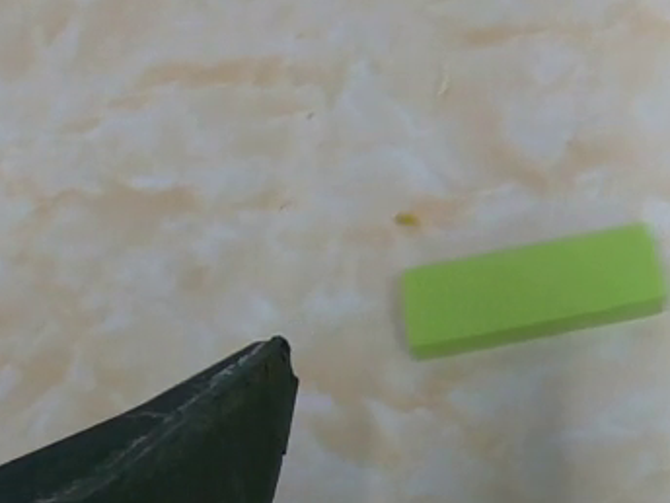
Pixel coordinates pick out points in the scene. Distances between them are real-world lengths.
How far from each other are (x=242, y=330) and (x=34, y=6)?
162mm

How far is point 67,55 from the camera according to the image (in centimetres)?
33.2

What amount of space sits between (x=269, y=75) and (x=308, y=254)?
2.85 inches

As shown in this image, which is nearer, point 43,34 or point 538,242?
point 538,242

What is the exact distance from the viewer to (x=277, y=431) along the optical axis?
0.485 ft

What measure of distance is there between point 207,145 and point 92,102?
48 mm

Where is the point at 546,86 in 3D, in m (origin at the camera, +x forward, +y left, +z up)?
(0.278, -0.071, 0.056)

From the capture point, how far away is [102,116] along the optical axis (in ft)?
1.036

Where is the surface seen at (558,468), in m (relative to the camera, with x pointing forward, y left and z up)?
(0.225, -0.061, -0.060)

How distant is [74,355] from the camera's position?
0.278 meters

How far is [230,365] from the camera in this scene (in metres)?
0.135

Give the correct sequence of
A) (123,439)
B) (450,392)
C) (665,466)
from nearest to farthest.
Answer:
(123,439), (665,466), (450,392)

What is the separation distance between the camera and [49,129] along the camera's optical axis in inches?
12.53

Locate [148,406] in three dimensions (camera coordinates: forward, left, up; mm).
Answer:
(118, 23, -20)

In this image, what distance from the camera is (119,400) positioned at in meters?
0.267

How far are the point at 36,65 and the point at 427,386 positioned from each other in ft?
0.624

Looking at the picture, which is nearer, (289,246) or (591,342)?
(591,342)

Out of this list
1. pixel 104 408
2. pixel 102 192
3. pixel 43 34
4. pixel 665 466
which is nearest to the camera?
pixel 665 466

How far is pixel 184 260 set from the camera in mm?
283

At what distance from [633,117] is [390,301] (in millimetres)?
100

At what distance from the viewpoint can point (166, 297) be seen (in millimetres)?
279

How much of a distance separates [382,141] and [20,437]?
0.140 meters

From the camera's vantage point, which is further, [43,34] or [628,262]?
[43,34]
